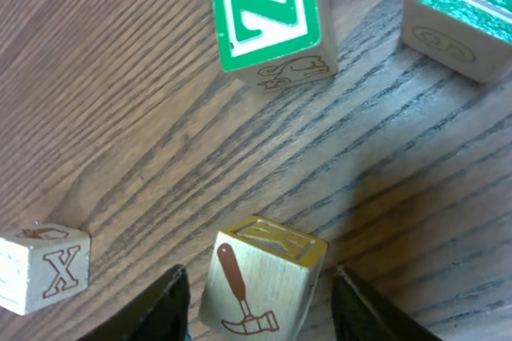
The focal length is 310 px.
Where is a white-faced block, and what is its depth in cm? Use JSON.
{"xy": [37, 256], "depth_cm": 13.1}
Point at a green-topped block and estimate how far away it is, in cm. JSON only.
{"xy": [275, 33], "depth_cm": 8.3}
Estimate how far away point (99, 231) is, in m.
0.15
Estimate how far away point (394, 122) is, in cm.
10.0
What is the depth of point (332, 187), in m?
0.11
